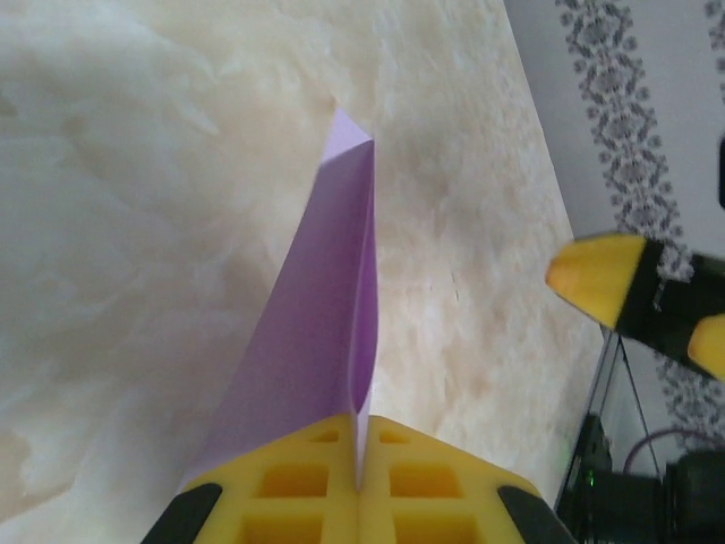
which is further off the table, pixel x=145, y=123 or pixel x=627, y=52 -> pixel x=627, y=52
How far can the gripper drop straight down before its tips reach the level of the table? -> roughly 8.7 centimetres
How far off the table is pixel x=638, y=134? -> roughly 8.6 centimetres
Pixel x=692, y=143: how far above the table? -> roughly 13.5 centimetres
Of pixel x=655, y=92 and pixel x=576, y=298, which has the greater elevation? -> pixel x=655, y=92
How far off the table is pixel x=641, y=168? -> roughly 8.0 centimetres
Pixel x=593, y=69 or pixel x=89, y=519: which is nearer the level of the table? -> pixel x=89, y=519
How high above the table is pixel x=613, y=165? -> roughly 5.1 centimetres
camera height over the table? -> roughly 15.4 centimetres
